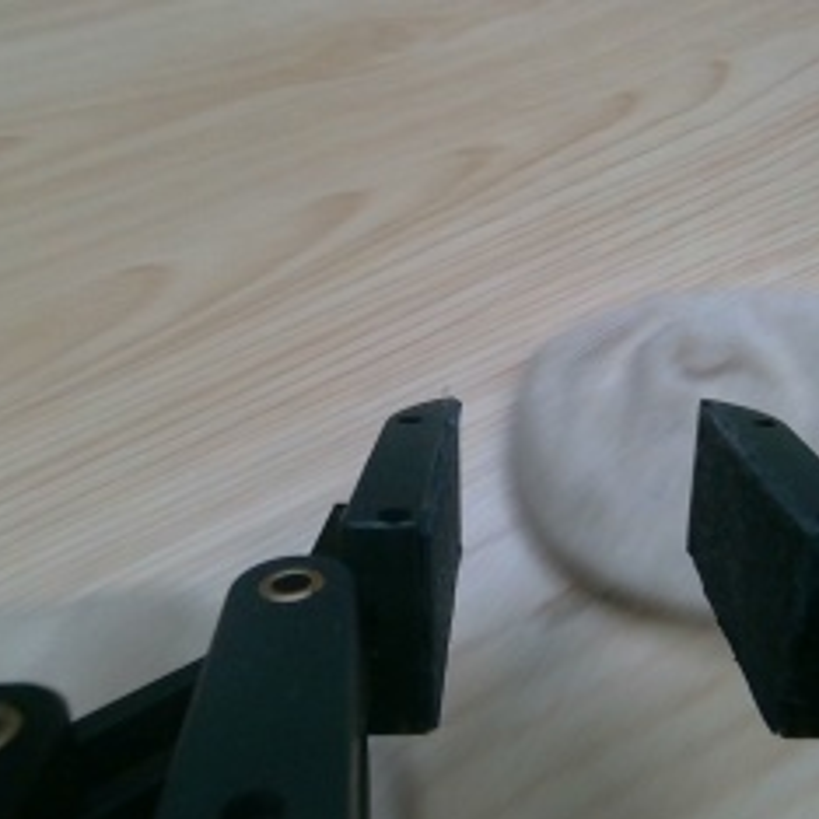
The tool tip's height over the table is 0.031 m.
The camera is 0.131 m above the table.
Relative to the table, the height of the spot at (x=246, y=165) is 0.000 m.
